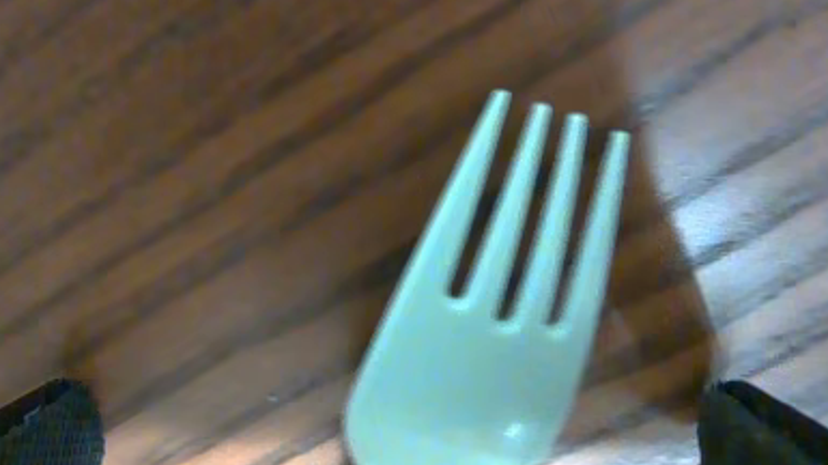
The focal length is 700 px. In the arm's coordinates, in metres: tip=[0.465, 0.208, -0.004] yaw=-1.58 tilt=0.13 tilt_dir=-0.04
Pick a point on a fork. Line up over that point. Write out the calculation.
Fork: pixel (465, 386)
Going straight down, the gripper lands at: (380, 418)
Offset right in the image ≈ 0.011 m
Offset up in the image ≈ 0.007 m
Image right, in the arm's axes = (cos(yaw), sin(yaw)) = (cos(-1.58), sin(-1.58)) = (-0.009, -1.000)
Image up, in the arm's axes = (-sin(yaw), cos(yaw)) = (1.000, -0.009)
Move = offset right × image right + offset up × image up = 0.011 × (-0.009, -1.000) + 0.007 × (1.000, -0.009) = (0.007, -0.011) m
Goal = tip + move = (0.465, 0.208) + (0.007, -0.011) = (0.472, 0.197) m
Distance to move = √(0.007² + (-0.011)²) = 0.013 m
Lined up already (within 0.02 m)? 0.013 < 0.02, so yes
